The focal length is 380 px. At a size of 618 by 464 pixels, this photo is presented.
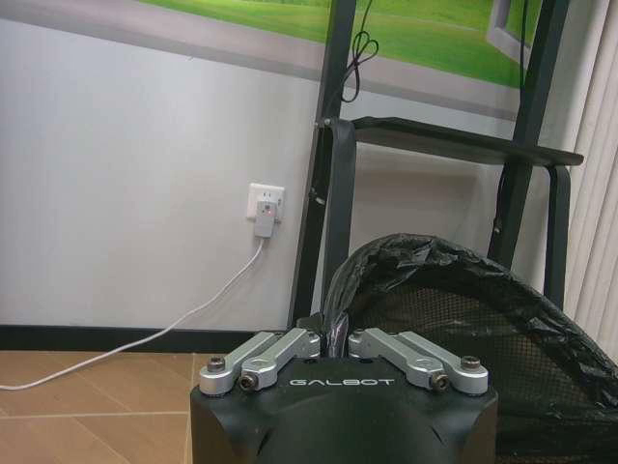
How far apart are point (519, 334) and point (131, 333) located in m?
0.855

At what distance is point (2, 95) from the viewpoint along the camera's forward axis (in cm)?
74.8

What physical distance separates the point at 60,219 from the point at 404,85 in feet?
2.808

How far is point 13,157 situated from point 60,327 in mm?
379

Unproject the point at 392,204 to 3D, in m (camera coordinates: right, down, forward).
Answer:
(0.214, -0.088, 0.996)

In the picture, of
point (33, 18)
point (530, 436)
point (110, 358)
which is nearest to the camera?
point (530, 436)

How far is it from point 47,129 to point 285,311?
0.667 meters

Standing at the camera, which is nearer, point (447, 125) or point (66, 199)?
point (66, 199)

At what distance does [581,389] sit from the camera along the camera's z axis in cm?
25.9

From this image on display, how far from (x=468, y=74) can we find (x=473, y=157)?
256 mm

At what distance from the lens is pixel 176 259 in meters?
0.893

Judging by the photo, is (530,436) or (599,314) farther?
(599,314)

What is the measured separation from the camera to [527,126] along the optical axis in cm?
91.7

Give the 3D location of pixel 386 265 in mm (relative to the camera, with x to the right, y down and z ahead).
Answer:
(50, 18, 248)

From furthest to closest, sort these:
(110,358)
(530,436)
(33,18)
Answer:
(110,358)
(33,18)
(530,436)

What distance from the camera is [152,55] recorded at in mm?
797

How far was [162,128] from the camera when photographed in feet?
2.724

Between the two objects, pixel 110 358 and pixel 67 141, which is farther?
pixel 110 358

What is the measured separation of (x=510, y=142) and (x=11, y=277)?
1059mm

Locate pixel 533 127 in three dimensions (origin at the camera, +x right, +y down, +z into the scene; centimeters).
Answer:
(54.2, -27.0, 91.7)

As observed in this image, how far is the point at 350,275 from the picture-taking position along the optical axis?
0.730 feet

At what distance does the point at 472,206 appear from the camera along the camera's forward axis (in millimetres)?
1058

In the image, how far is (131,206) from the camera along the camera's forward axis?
0.847 metres
